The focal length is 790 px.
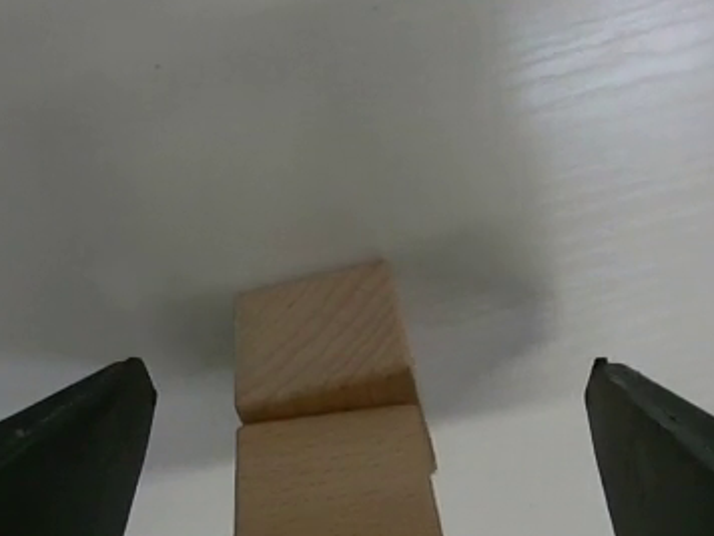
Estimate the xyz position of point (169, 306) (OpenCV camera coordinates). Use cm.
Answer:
(-3.5, 0.7, 15.1)

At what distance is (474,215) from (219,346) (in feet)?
0.19

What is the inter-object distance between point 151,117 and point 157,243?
0.03 metres

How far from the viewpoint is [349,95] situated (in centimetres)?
12.9

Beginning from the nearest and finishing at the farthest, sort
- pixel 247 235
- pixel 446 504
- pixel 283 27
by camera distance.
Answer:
1. pixel 283 27
2. pixel 247 235
3. pixel 446 504

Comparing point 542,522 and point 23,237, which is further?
point 542,522

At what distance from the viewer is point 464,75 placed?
0.423 ft

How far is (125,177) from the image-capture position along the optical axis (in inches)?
5.27

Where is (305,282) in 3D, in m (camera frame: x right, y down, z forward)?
(-0.010, 0.003, 0.150)

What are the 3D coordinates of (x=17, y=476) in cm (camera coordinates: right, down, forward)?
(-4.2, 2.6, 9.9)

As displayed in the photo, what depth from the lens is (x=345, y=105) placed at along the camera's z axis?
0.426 ft

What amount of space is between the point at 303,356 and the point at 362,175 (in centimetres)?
3.3

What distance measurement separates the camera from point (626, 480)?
121 millimetres

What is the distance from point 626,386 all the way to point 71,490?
8.5 centimetres

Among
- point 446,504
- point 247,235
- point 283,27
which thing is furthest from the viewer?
point 446,504

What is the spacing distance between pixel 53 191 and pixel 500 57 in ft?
0.25

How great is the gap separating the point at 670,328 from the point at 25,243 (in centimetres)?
13.1

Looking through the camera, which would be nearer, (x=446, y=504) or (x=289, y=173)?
(x=289, y=173)

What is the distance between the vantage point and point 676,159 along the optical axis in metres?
0.14

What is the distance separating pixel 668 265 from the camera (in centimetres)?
15.8

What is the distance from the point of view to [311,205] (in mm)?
141

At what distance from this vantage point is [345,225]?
0.14 m
